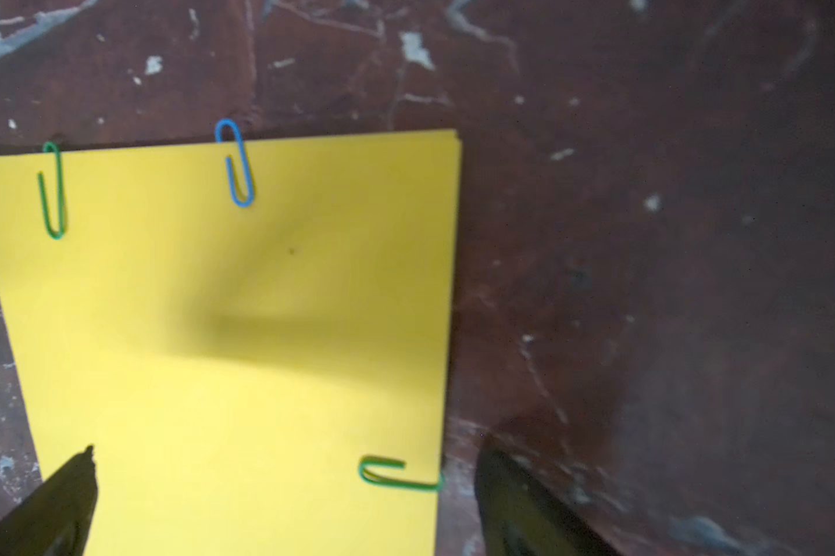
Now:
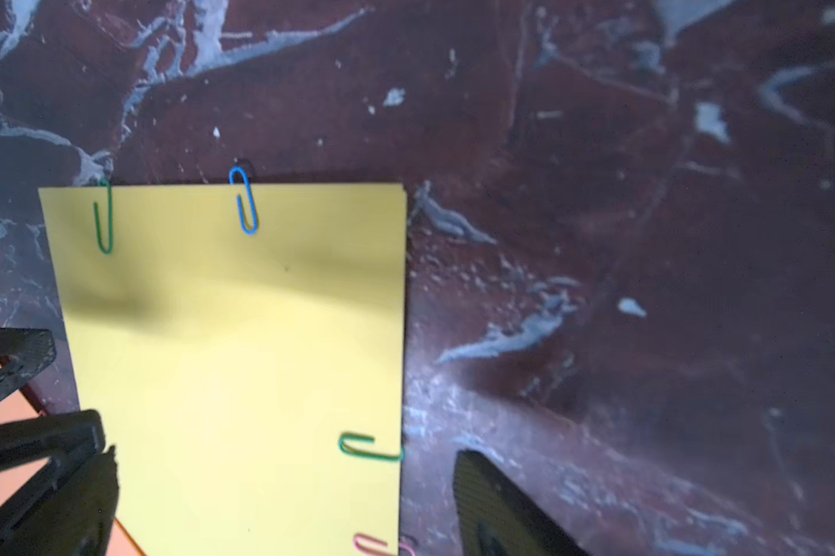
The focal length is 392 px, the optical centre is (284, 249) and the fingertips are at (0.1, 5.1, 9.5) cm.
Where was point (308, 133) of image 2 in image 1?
[89, 113]
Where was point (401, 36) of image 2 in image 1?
[147, 2]
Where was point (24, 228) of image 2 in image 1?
out of view
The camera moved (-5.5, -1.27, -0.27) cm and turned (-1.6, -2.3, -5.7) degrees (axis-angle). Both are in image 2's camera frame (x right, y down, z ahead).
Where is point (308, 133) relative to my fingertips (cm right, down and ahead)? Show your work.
Same point in image 1: (89, 113)
Lens distortion: small
Corrected for the turn = (89, 113) rotated by (1.6, 2.3, 5.7) degrees = (121, 85)
Parallax in x = 121 - 308 = -187 px
Pixels from centre = 121 - 284 = -163 px
Depth = (focal length × move right - pixels from centre × move ahead) / parallax = (392 × (-5.5) - (-163) × (-0.27)) / (-187) = (-2156 - 44.01) / (-187) = -2200.01 / (-187) = 11.8 cm
Right of the camera ≈ 0.7 cm
Down from the camera ≈ -3.2 cm
Offset = (right, down, depth) - fingertips = (0.7, -3.2, 11.8) - (0.1, 5.1, 9.5) = (0.6, -8.3, 2.3) cm
Is that point where the fingertips would close? no
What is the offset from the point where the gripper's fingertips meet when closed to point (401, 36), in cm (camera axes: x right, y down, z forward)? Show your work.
Same point in image 1: (147, 2)
Lens distortion: small
Corrected for the turn = (147, 2) rotated by (1.6, 2.3, 5.7) degrees = (188, -22)
Parallax in x = 188 - 401 = -213 px
Pixels from centre = 188 - 284 = -96 px
Depth = (focal length × move right - pixels from centre × move ahead) / parallax = (392 × (-5.5) - (-96) × (-0.27)) / (-213) = (-2156 - 25.92) / (-213) = -2181.92 / (-213) = 10.2 cm
Right of the camera ≈ 3.1 cm
Down from the camera ≈ -5.1 cm
Offset = (right, down, depth) - fingertips = (3.1, -5.1, 10.2) - (0.1, 5.1, 9.5) = (3.0, -10.2, 0.7) cm
Is that point where the fingertips would close? no
